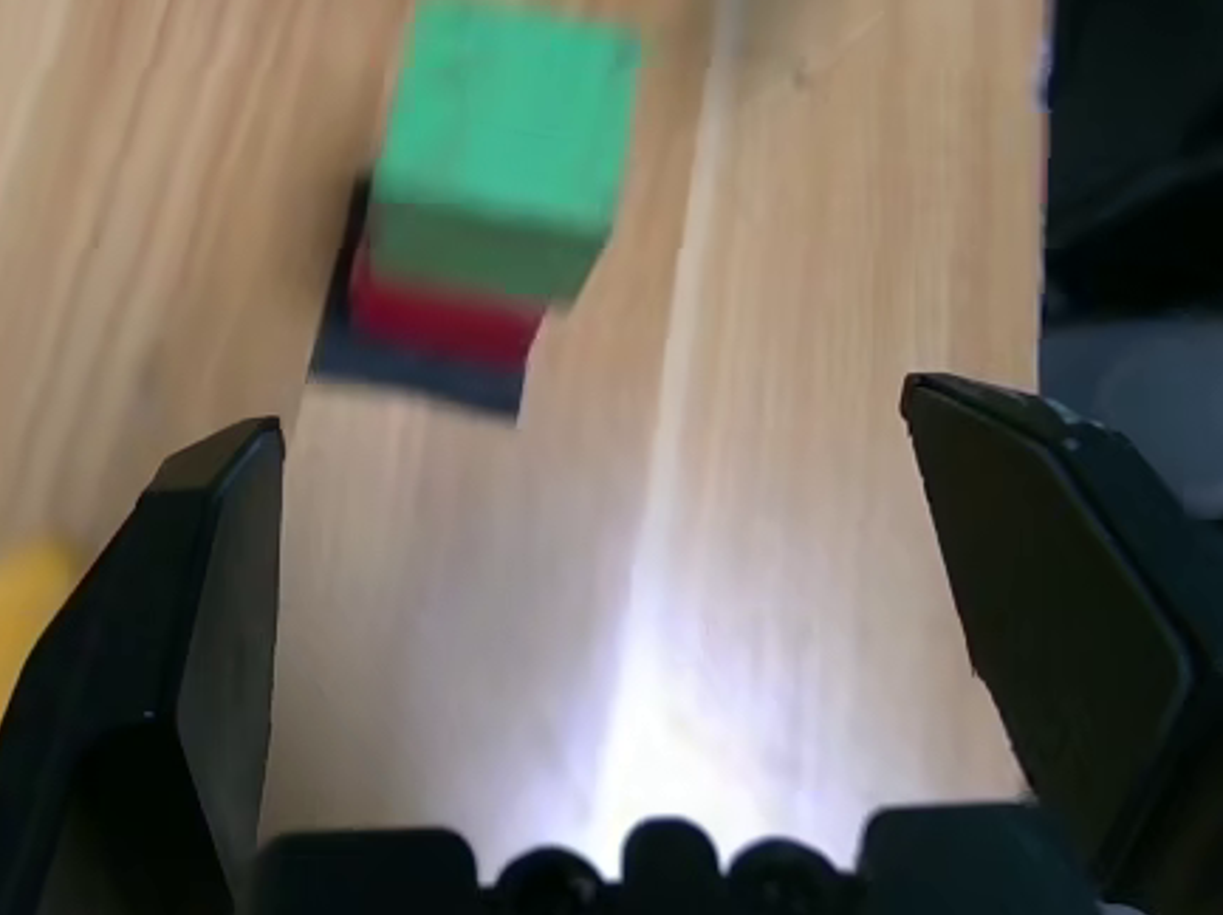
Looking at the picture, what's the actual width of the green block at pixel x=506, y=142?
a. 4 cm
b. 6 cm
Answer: a.
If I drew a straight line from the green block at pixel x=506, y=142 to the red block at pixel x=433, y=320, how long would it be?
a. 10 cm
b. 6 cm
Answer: b.
